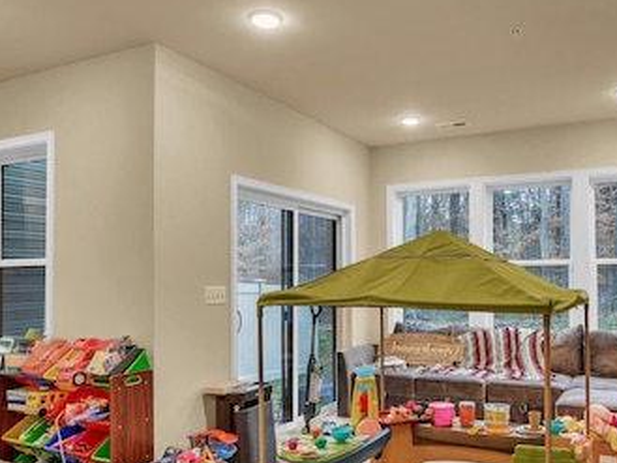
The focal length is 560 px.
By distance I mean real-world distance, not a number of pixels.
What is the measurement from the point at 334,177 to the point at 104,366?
2.82 metres

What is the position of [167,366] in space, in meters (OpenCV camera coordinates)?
(-0.83, 0.82, 3.44)

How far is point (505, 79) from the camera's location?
3968 mm

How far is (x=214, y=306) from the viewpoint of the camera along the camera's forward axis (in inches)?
151

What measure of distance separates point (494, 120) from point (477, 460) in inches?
129

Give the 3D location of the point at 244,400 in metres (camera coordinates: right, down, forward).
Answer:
(-0.40, 1.11, 3.67)

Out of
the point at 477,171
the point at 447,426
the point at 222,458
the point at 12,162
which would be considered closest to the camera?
the point at 447,426

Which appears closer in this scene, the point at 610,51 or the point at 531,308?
the point at 531,308

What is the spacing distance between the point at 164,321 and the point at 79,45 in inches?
67.2

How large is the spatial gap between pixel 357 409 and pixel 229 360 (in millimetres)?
1060

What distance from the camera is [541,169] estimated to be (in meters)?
5.09

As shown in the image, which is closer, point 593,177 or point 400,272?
point 400,272

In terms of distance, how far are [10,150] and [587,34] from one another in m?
3.87

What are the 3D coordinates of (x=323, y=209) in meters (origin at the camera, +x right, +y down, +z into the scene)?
(0.16, -0.19, 5.29)

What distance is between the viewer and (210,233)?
385 cm

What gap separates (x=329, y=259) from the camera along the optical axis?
5.52m

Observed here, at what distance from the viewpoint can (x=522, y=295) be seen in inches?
65.0

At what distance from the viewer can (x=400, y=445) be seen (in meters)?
2.85

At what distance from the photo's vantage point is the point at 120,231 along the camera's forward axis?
3.59 m

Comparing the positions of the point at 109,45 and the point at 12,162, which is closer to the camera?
the point at 109,45

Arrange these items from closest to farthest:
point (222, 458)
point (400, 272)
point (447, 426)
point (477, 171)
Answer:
point (400, 272)
point (447, 426)
point (222, 458)
point (477, 171)

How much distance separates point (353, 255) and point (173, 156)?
243cm

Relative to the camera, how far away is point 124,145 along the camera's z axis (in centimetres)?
363
